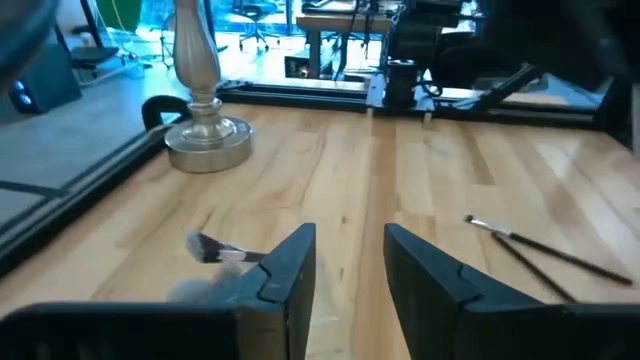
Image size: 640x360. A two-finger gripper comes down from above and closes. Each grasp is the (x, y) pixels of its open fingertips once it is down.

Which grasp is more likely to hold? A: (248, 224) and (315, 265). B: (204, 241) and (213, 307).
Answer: B

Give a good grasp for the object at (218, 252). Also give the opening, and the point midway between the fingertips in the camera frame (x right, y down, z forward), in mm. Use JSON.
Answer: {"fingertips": [[192, 250], [257, 299]], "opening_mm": 75, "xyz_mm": [-74, 67, 240]}

